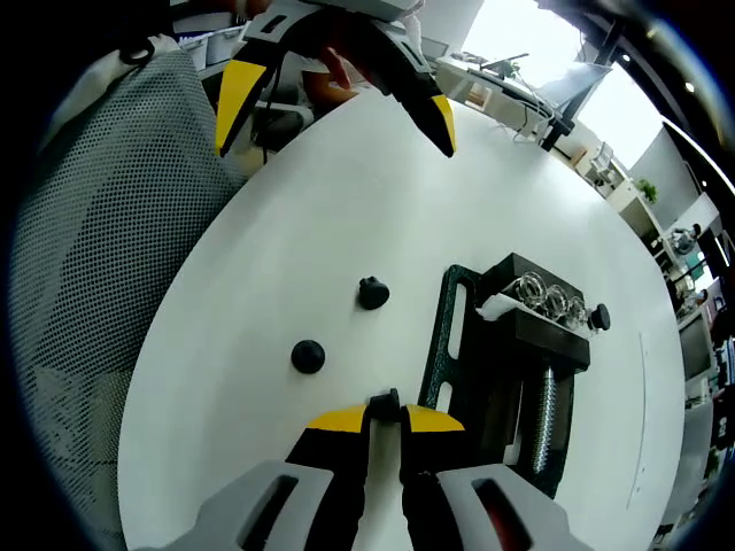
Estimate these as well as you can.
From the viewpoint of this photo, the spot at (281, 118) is 66 centimetres away.
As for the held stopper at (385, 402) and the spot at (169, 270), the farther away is the spot at (169, 270).
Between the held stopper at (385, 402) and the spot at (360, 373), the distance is 2 centimetres.
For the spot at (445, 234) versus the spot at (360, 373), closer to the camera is the spot at (360, 373).
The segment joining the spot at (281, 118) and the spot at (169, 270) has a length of 82 centimetres.
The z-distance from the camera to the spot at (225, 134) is 7 centimetres.
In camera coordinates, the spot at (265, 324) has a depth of 13 centimetres.
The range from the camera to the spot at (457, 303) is 16 centimetres.
